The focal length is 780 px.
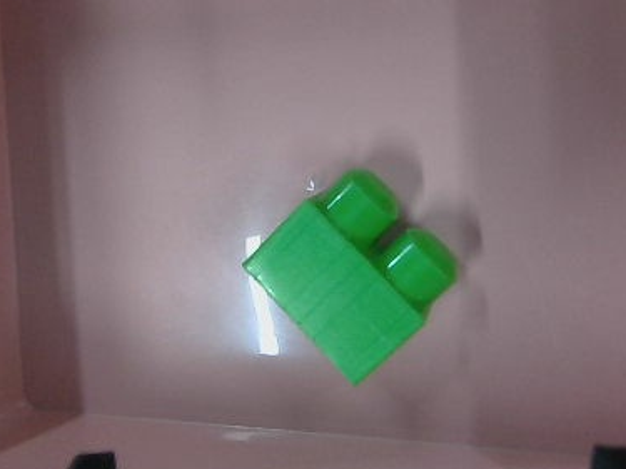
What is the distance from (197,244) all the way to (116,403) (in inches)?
3.45

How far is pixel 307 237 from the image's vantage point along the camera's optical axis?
29.3 cm

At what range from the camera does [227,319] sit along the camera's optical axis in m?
0.342

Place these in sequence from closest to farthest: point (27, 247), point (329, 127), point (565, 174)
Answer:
point (565, 174) < point (329, 127) < point (27, 247)

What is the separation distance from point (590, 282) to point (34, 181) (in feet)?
0.805

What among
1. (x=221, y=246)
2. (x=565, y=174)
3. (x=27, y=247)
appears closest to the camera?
(x=565, y=174)

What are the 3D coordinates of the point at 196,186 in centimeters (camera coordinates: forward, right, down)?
(33.7, -5.1, -2.1)

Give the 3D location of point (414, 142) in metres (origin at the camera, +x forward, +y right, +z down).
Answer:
(0.309, 0.041, -0.037)

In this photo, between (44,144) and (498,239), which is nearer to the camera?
(498,239)

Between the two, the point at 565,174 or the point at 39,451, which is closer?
the point at 565,174

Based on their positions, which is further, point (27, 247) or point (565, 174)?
point (27, 247)

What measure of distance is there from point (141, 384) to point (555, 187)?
0.201 m

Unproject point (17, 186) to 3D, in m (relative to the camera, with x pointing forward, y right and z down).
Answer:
(0.360, -0.139, -0.023)

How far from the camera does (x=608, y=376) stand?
0.303 metres

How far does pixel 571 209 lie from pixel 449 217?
1.80 inches

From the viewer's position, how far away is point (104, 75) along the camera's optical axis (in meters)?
0.340

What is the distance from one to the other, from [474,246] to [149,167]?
14.4 centimetres

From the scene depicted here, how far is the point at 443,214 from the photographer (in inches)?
12.23

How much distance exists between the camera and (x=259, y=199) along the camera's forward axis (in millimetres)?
330

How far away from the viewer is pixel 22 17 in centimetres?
34.6

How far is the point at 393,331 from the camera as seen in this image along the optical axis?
29.0 cm

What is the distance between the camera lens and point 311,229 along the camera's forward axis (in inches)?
11.51

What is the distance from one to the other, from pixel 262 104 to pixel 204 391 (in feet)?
0.429
